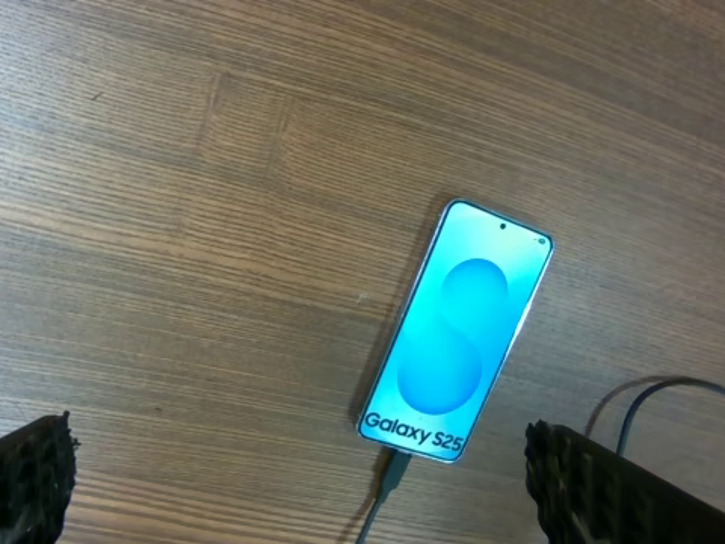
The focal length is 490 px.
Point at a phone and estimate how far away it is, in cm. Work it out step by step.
Position in the image: (488, 254)
Edge pixels: (406, 451), (504, 217)
Size in the image = √((504 − 406)² + (451 − 217)²) = 254 px
Physical size ≈ 14.6 cm
Depth = focal length × physical size ÷ size in the image = 490 × 14.6 ÷ 254 = 28.2 cm
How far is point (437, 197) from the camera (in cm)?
27.1
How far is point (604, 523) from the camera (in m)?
0.076
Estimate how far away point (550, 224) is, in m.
0.286
